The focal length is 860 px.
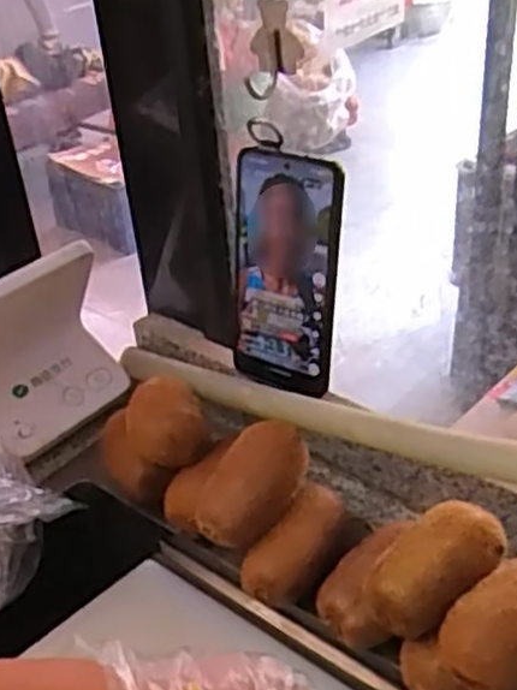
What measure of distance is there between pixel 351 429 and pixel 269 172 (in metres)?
0.173

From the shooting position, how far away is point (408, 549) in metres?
0.443

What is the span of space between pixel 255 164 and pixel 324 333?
4.58 inches

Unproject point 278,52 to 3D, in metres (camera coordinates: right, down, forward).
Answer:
(0.012, -0.174, 0.517)

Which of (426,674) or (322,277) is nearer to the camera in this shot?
(426,674)

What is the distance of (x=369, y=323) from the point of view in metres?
2.284

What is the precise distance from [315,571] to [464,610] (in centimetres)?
10.9

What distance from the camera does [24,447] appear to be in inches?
24.29

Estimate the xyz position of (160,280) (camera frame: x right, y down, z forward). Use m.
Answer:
(-0.081, -0.053, 0.709)

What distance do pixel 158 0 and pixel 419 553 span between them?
0.374 metres

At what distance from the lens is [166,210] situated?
68.7 centimetres

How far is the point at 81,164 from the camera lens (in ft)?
8.299

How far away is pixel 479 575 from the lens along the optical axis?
423 millimetres

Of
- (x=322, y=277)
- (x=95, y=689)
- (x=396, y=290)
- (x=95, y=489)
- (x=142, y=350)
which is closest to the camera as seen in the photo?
(x=95, y=689)

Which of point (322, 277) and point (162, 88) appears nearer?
point (322, 277)

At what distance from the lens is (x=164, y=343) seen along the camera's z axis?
67.0 cm

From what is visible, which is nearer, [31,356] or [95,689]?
[95,689]

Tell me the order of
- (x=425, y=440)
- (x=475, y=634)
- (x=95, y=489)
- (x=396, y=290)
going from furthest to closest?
1. (x=396, y=290)
2. (x=95, y=489)
3. (x=425, y=440)
4. (x=475, y=634)

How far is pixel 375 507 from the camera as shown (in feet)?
1.862

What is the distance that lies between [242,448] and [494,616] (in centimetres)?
18.3

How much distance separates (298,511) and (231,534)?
42 mm

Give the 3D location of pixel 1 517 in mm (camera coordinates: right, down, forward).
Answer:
(-166, 111, 552)

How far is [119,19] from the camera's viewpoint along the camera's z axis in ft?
1.889
